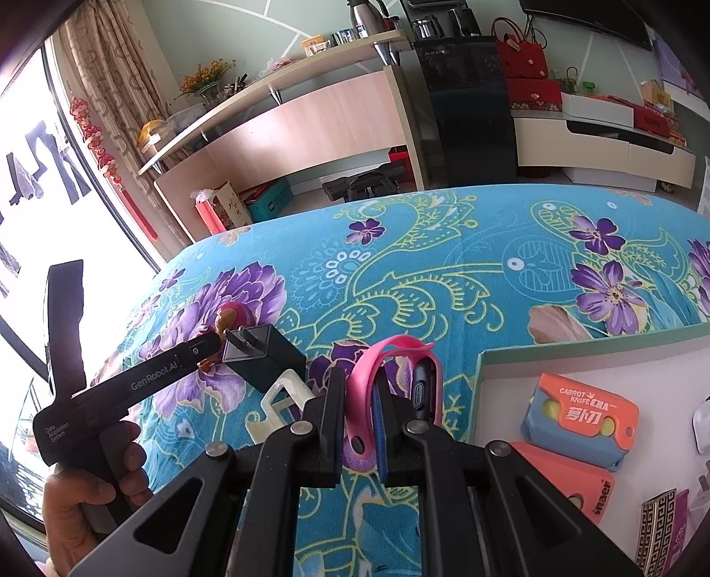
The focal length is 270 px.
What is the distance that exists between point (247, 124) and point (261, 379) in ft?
5.022

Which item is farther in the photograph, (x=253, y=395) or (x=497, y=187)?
(x=497, y=187)

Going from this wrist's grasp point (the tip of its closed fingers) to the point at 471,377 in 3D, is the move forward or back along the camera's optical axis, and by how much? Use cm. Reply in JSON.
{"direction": "forward", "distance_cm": 2.5}

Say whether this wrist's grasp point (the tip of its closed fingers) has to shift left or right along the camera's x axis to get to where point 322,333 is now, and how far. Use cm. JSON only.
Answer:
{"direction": "left", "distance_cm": 2.6}

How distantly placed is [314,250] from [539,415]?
26.2 centimetres

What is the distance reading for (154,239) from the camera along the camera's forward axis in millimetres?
1173

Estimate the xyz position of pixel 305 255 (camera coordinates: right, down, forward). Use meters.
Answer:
(-0.054, -0.055, 0.297)

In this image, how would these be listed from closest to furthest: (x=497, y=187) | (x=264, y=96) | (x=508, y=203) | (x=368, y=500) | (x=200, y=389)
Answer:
(x=368, y=500), (x=200, y=389), (x=508, y=203), (x=497, y=187), (x=264, y=96)

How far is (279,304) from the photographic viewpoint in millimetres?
260

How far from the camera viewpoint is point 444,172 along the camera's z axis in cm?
120.8

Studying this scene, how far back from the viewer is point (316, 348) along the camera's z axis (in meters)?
0.210

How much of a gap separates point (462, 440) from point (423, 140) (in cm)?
137.1

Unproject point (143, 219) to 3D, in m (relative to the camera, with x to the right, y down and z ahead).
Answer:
(-1.132, -0.465, 1.088)

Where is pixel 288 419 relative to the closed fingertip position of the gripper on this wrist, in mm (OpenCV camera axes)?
(-47, 44, 48)

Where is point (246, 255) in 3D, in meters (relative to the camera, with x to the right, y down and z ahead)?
(-0.151, -0.069, 0.356)

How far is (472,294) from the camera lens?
0.633 ft

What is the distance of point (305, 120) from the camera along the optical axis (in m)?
1.125

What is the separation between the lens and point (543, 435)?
98 mm

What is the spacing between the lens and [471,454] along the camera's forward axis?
0.068 meters

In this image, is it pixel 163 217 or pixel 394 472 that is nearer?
pixel 394 472

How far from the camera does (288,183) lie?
162.4 centimetres

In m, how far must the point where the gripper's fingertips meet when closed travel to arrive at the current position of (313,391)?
0.070

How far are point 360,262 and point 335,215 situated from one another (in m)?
0.111

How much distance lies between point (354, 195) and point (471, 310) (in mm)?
945

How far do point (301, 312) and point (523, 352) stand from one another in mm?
181

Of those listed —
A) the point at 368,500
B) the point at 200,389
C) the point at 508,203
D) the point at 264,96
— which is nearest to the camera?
the point at 368,500

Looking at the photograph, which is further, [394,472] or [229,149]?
[229,149]
